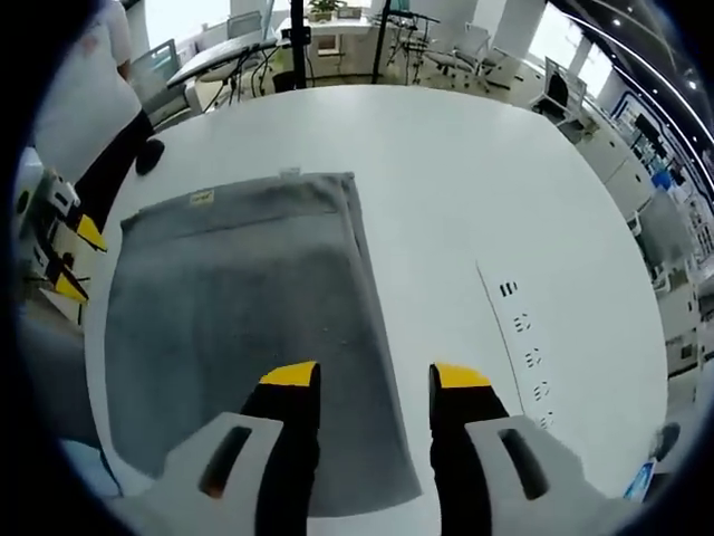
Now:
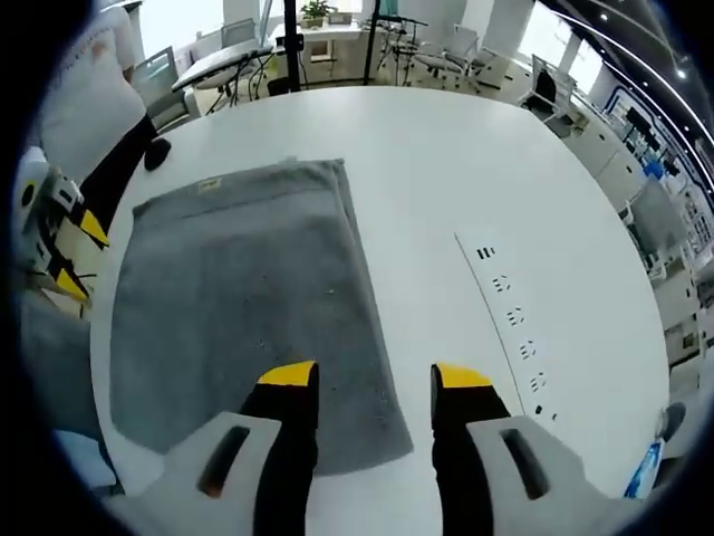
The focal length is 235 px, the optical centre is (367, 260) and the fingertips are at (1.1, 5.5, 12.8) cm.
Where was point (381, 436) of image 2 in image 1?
[389, 480]
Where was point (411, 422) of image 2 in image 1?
[419, 465]
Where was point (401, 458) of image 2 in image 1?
[408, 502]
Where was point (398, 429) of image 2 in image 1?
[406, 473]
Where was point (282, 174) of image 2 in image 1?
[283, 189]
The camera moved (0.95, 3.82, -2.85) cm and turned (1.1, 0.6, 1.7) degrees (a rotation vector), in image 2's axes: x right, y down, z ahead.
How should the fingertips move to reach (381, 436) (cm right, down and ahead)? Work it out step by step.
Match in image 1: (389, 480)
Lens distortion: too large to triangulate
Depth by eye ≈ 16.0 cm
Right of the camera ≈ 1.2 cm
Down from the camera ≈ 15.2 cm
From the fingertips = (right, down, depth) - fingertips = (1.2, 15.2, 16.0) - (1.1, 5.5, 12.8) = (0.1, 9.7, 3.2) cm
If I closed now, would that point be between the fingertips? no
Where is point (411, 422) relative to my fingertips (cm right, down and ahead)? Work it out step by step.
Match in image 1: (419, 465)
Lens distortion: too large to triangulate
Depth by eye ≈ 16.8 cm
Right of the camera ≈ 3.8 cm
Down from the camera ≈ 14.2 cm
From the fingertips = (right, down, depth) - fingertips = (3.8, 14.2, 16.8) - (1.1, 5.5, 12.8) = (2.7, 8.7, 4.0) cm
If I closed now, would that point be between the fingertips? no
